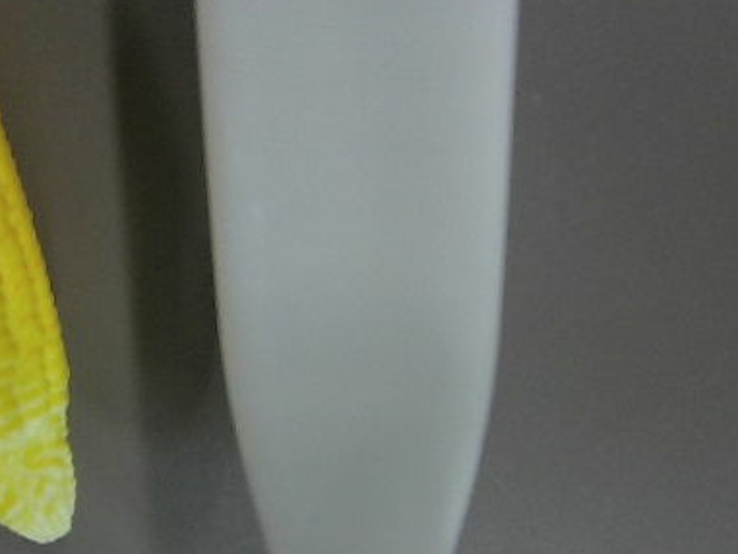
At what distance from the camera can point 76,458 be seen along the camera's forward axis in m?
0.223

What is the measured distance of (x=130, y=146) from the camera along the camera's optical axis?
197 millimetres

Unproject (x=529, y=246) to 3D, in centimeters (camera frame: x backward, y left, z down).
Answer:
(-21.6, -3.8, -0.7)

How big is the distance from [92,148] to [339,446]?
0.345 feet

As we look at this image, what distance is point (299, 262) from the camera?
124 millimetres

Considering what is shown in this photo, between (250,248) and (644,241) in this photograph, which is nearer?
(250,248)

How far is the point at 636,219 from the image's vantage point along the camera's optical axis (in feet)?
0.709

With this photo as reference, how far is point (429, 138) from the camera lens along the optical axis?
0.414ft

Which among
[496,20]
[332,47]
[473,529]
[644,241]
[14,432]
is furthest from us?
[473,529]

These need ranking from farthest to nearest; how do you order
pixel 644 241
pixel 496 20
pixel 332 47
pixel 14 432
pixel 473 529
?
pixel 473 529 > pixel 644 241 > pixel 14 432 > pixel 496 20 > pixel 332 47

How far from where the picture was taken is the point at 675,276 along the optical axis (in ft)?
0.728

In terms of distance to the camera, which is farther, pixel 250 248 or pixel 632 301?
pixel 632 301

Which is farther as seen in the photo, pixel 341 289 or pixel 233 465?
pixel 233 465

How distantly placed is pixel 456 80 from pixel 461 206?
0.018 metres

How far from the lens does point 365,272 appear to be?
0.124 m

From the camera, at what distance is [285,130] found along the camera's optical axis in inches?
4.76

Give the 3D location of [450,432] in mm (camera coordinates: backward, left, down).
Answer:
(-132, -12, 22)

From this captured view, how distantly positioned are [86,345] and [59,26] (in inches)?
2.98

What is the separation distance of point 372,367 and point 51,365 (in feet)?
0.302

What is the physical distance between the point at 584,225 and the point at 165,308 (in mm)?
101

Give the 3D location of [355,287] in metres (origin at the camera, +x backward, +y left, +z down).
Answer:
(-0.125, 0.002, 0.001)

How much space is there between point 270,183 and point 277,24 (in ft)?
0.069

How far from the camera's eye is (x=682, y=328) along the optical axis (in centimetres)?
22.6
